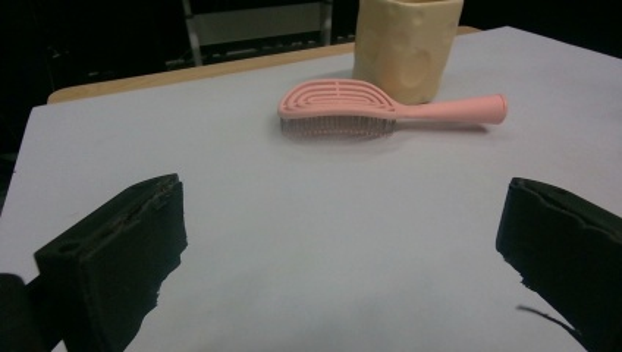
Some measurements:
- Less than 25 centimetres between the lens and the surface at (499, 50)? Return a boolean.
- false
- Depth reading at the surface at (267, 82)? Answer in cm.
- 41.0 centimetres
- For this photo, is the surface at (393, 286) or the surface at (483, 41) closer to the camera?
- the surface at (393, 286)
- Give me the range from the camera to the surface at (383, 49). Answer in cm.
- 31.8 centimetres
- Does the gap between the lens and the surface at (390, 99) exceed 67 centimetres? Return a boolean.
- false
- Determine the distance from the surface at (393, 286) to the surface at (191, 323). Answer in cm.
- 11.7 centimetres
